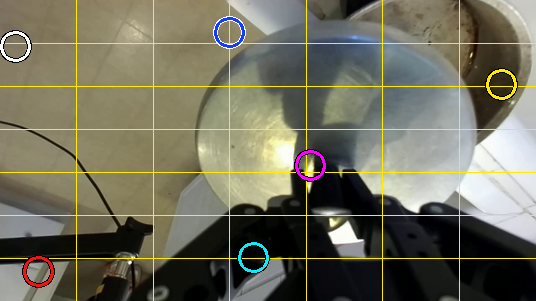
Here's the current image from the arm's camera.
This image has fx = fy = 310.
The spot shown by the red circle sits 172 centimetres from the camera.
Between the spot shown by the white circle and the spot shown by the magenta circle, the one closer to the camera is the spot shown by the magenta circle.
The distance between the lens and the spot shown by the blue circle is 115 centimetres.
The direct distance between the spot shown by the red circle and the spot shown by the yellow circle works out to 221 centimetres.
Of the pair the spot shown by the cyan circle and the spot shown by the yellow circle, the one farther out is the spot shown by the yellow circle.
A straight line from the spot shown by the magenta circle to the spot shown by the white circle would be 151 centimetres long.
